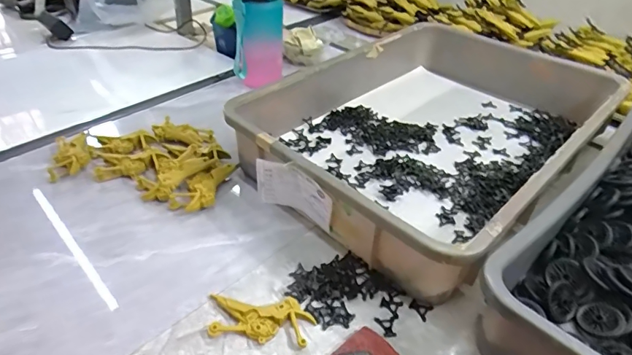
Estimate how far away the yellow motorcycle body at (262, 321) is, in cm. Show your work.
Endpoints: (206, 329), (306, 339)
Real size ≈ 9.8 cm
Size in pixels = √((306 - 206)² + (339 - 329)²) = 100 px
Focal length ≈ 440 px
Distance = focal length × real size / size in pixels = 440 × 9.8 / 100 = 43.1 cm
